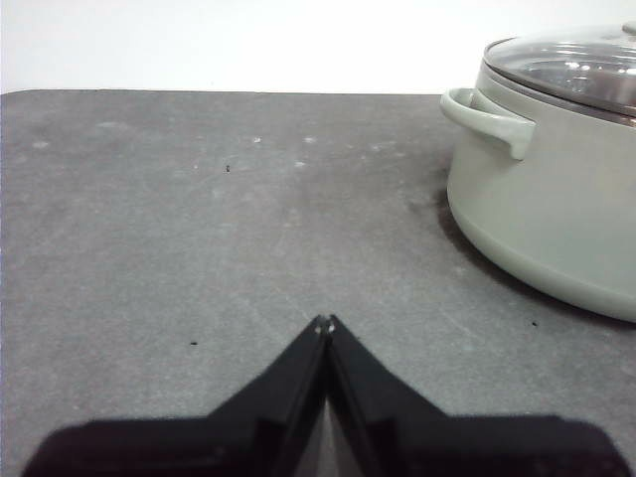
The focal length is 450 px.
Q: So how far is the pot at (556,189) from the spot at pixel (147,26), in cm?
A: Around 63.0 centimeters.
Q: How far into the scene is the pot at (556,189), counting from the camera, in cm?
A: Close to 26.7 centimeters.
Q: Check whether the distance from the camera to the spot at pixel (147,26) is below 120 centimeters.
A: Yes
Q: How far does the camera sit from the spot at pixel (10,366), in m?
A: It's roughly 0.254 meters from the lens.
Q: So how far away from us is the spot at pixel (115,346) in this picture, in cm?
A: Estimated at 26.9 centimeters.
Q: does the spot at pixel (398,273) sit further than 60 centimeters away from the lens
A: No
